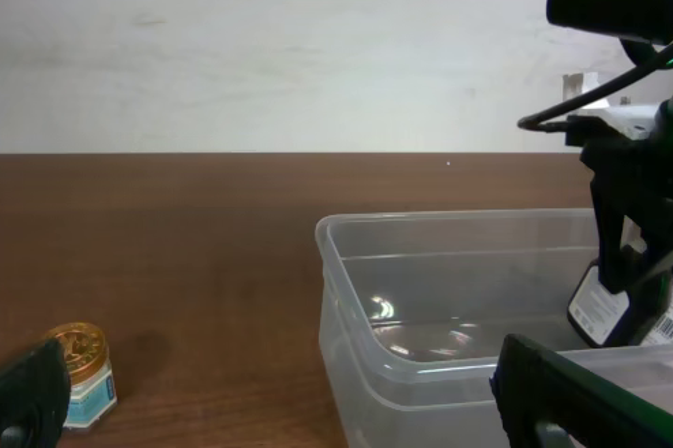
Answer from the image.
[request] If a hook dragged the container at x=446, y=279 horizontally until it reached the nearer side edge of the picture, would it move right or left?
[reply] right
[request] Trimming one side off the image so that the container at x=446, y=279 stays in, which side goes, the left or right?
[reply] left
